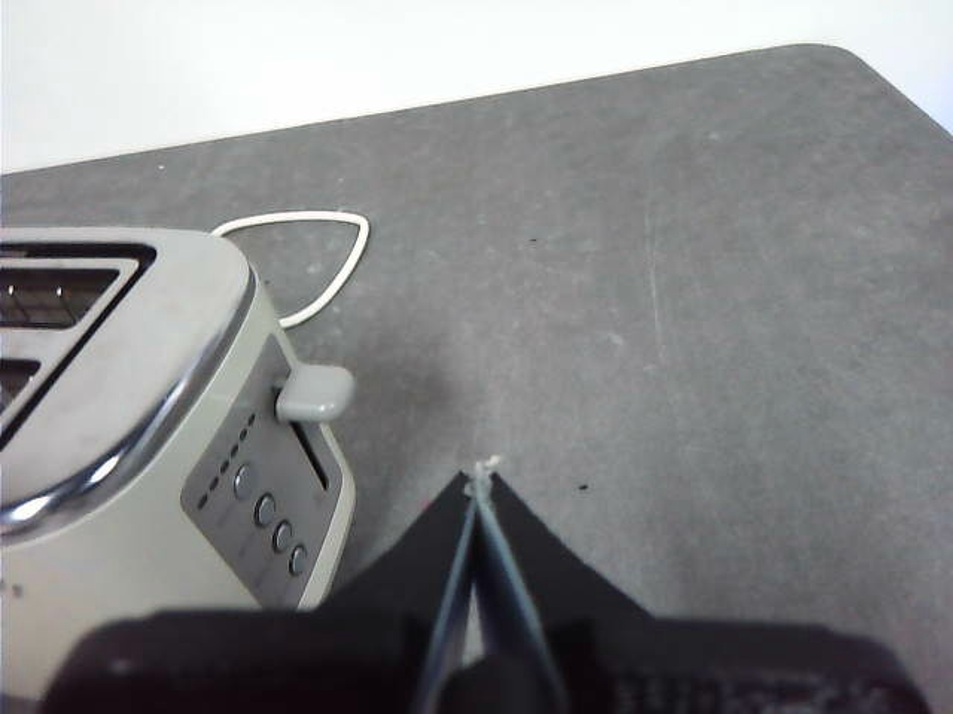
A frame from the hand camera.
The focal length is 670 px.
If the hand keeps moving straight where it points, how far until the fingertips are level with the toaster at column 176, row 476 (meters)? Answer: Still 0.079 meters.
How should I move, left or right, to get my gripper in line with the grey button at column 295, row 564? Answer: That's left.
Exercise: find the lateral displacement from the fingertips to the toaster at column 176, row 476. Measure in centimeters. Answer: 10.3 centimeters to the left.
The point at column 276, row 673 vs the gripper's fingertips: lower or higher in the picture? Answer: The point at column 276, row 673 is lower in the picture.
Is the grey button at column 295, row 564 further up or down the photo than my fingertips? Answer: In the photo, the grey button at column 295, row 564 appears further down.
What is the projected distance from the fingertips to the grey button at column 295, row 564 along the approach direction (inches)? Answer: About 5.1 inches.
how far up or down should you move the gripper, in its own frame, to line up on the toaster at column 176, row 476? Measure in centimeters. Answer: Shift 4.6 centimeters down.
